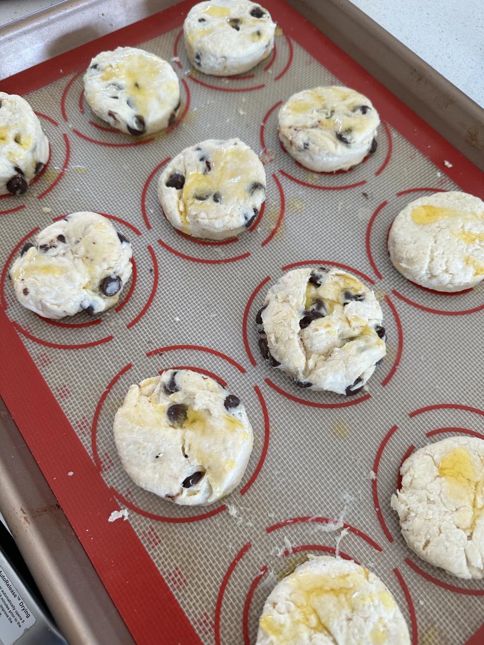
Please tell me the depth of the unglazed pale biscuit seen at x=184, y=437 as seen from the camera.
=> 33.5 cm.
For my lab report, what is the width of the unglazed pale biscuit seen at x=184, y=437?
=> 6.2 cm.
